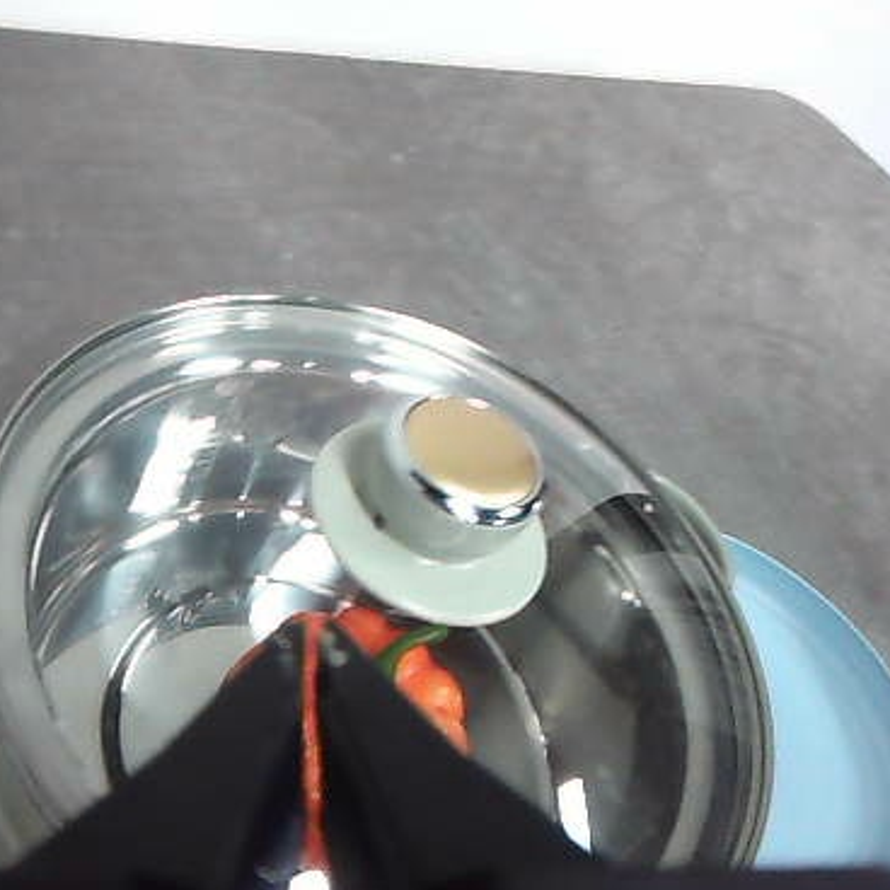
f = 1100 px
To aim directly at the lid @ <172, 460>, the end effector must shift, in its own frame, down.
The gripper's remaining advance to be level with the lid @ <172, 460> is 24.2cm.
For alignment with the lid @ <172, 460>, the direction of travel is left.
